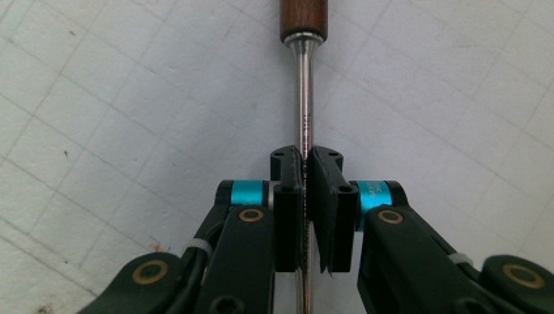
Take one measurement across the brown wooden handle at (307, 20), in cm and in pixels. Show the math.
Physical size ≈ 1.4 cm
Edge pixels: (281, 20), (327, 20)
Size in the image = 327 - 281 = 46 px
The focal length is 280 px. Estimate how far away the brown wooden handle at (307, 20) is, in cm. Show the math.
Distance = focal length * physical size / size in the image = 280 * 1.4 / 46 = 8.5 cm
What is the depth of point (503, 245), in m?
0.11
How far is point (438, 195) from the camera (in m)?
0.11
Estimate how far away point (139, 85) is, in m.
0.11
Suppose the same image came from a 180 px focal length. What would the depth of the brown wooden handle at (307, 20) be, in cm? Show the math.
Distance = focal length * physical size / size in the image = 180 * 1.4 / 46 = 5.5 cm
